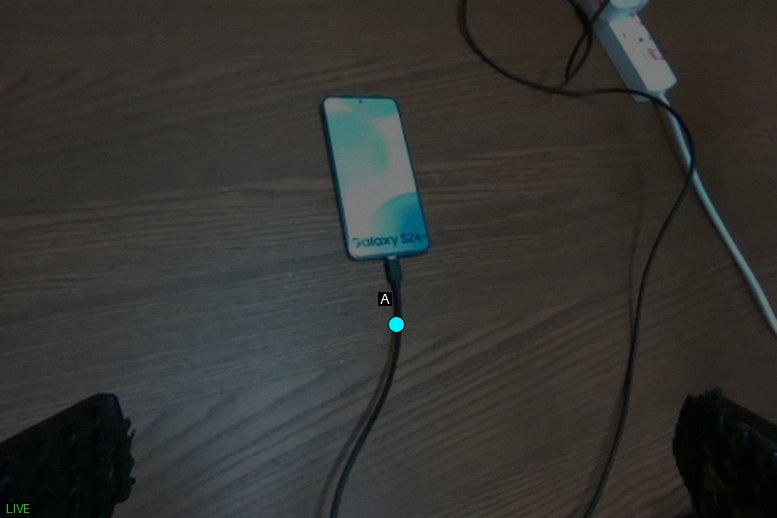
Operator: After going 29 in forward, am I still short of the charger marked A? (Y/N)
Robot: N.
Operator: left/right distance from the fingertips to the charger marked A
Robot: 0.1 in right.
